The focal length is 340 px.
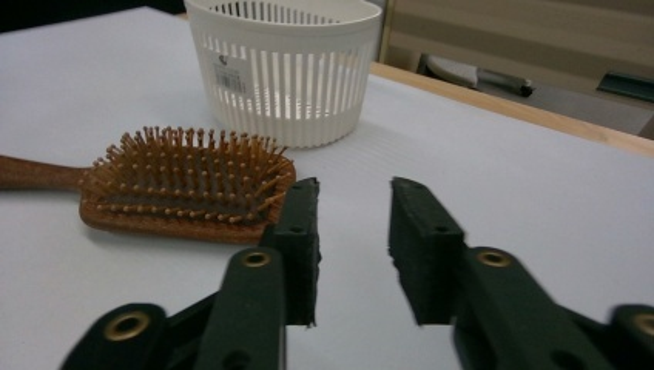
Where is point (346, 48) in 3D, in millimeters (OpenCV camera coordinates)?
(14, -96, 235)

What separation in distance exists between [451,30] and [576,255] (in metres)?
1.28

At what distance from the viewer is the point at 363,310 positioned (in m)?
0.17

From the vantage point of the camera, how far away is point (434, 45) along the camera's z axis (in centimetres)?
133.6

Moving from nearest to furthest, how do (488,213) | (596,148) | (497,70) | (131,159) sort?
(131,159)
(488,213)
(596,148)
(497,70)

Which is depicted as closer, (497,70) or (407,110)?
(407,110)

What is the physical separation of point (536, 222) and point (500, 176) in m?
0.05

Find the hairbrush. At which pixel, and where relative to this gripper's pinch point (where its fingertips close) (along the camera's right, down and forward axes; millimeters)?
[185,181], offset (-96, -9, 96)

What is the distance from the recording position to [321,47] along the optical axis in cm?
22.5

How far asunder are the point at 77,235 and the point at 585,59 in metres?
1.43

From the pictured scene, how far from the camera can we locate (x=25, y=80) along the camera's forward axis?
34.8cm

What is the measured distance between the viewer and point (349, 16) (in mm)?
296

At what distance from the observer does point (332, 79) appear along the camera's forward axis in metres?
0.24

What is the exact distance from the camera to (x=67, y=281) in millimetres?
175

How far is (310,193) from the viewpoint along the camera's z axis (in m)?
0.10

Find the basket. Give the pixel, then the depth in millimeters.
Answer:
(286, 70), 237 millimeters

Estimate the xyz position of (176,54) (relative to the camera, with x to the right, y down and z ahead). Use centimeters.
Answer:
(-19.2, -16.7, 42.8)

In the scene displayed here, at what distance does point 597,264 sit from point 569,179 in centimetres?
9.1

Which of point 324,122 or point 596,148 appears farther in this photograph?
point 596,148
